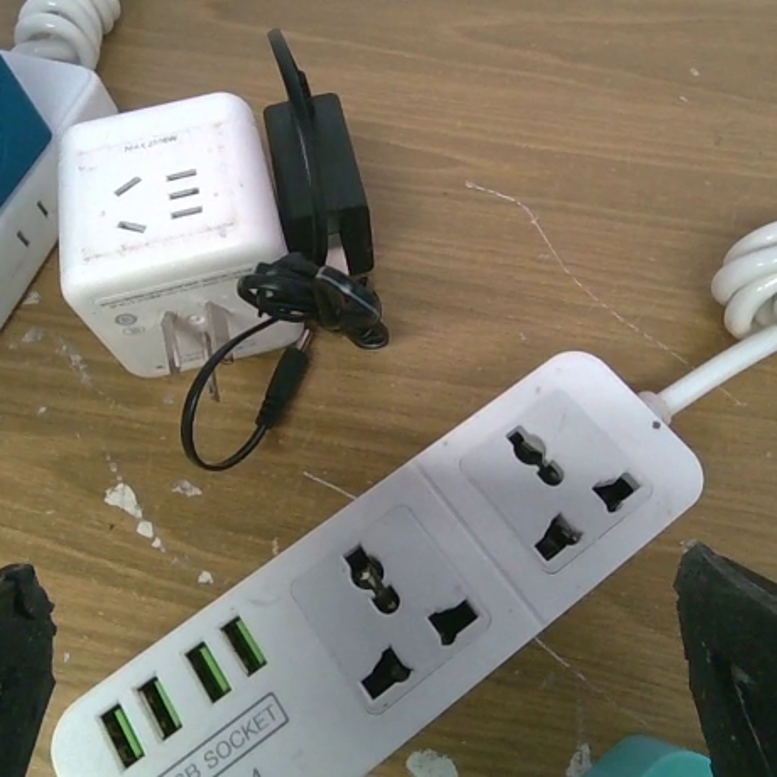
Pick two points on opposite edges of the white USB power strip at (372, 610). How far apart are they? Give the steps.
Physical size ≈ 4.9 cm
Edges: (314, 530), (445, 712)
Size in pixels = √((445 − 314)² + (712 − 530)²) = 224 px
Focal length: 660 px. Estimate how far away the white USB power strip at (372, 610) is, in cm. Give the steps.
Depth = focal length × physical size ÷ size in pixels = 660 × 4.9 ÷ 224 = 14.4 cm
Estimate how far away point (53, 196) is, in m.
0.22
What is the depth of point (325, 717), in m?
0.14
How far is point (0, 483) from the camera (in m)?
0.20
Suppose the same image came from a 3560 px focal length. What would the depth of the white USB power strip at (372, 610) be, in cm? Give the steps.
Depth = focal length × physical size ÷ size in pixels = 3560 × 4.9 ÷ 224 = 77.9 cm
